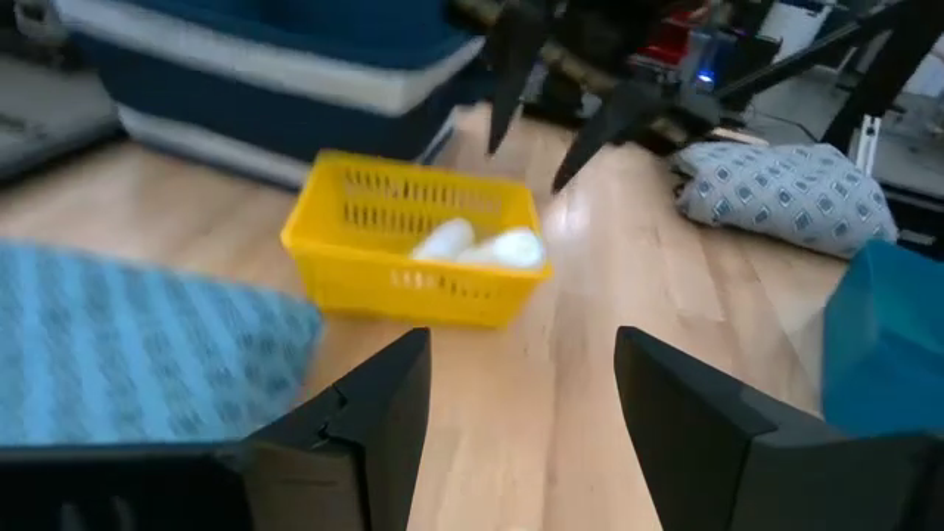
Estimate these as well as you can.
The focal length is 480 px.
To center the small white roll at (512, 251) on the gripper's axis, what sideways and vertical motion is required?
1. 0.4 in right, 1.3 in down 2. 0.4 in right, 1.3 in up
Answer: 1
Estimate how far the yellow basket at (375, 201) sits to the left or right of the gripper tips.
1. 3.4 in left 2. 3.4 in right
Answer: 1
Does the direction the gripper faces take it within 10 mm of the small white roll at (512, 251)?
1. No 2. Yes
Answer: 1
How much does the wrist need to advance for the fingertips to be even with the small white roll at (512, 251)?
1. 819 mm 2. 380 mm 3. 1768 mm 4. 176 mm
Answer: 4
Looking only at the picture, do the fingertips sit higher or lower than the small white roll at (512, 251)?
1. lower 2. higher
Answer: 1
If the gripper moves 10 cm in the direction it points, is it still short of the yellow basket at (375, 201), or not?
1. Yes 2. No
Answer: 1
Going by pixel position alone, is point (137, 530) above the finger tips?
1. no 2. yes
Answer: 1
